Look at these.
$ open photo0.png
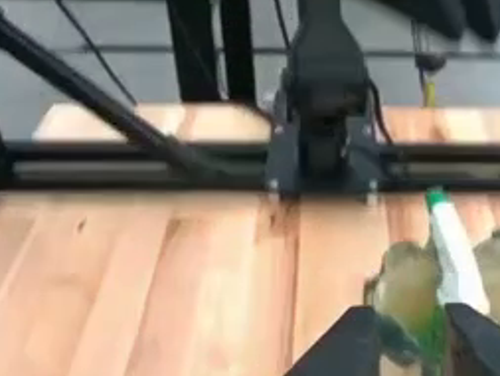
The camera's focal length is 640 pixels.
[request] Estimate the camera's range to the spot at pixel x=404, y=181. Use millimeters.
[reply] 708
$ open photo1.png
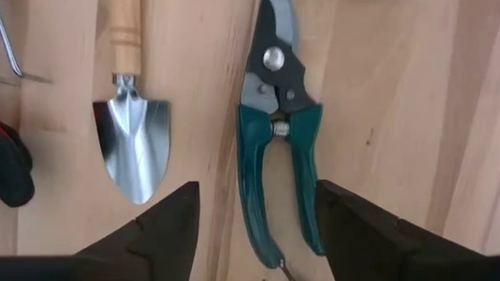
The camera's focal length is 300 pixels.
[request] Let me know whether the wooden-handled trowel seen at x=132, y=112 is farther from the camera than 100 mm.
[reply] Yes
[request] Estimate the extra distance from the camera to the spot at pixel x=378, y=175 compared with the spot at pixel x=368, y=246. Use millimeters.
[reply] 120
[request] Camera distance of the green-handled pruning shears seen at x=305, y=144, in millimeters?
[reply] 176
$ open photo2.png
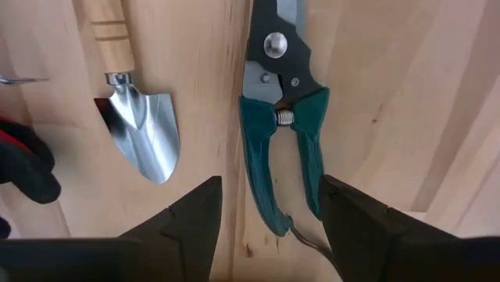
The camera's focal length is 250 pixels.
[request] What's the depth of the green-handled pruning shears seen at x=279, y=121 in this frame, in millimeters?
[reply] 141
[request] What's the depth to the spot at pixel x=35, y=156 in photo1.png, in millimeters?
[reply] 187
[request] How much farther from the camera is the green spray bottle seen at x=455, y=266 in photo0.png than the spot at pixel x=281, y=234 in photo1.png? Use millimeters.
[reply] 196
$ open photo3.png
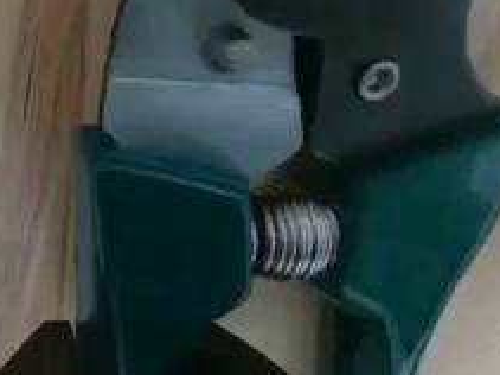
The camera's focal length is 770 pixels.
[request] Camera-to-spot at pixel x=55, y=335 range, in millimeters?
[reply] 92
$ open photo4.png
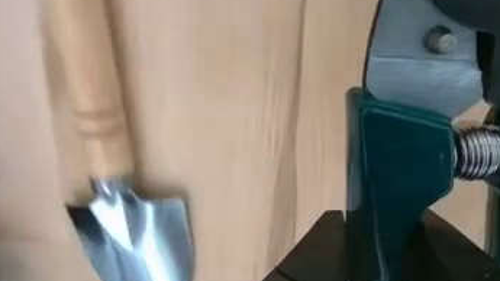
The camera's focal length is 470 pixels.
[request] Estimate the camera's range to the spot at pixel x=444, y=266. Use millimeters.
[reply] 71
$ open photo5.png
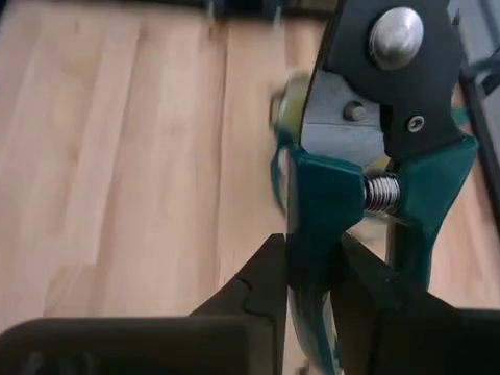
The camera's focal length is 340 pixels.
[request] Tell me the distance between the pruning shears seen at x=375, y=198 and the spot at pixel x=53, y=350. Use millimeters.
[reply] 77
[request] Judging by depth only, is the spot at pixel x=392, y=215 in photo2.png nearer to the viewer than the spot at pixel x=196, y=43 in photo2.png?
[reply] Yes
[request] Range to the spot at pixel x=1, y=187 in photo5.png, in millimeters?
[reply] 432
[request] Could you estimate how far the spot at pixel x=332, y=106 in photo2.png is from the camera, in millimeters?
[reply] 152
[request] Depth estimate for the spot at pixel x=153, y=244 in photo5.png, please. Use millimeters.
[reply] 417
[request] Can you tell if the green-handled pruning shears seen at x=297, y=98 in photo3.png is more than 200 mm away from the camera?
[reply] No
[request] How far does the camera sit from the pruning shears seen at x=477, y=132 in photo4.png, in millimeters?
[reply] 84
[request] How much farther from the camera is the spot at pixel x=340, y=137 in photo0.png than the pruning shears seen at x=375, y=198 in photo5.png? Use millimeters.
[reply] 602
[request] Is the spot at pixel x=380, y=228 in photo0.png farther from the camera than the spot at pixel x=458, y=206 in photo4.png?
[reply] Yes
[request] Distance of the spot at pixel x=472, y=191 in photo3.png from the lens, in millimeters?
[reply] 94
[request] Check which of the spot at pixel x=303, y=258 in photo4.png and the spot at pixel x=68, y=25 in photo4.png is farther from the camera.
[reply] spot at pixel x=68, y=25 in photo4.png
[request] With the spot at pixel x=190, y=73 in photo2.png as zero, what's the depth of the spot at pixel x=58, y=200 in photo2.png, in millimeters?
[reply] 50
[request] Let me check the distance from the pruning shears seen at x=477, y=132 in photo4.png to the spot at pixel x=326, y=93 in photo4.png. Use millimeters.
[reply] 89
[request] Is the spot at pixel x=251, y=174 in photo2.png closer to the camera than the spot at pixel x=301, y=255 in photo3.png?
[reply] No
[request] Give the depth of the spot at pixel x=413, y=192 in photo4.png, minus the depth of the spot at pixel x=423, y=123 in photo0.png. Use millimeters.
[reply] -728
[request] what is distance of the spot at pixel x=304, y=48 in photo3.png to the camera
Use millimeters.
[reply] 83
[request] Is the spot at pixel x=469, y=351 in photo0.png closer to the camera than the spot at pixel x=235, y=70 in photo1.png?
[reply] Yes
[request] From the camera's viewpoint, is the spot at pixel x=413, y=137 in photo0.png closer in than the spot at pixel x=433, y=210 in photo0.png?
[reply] No
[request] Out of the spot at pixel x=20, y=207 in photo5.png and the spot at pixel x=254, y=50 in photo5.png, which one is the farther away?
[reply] spot at pixel x=254, y=50 in photo5.png
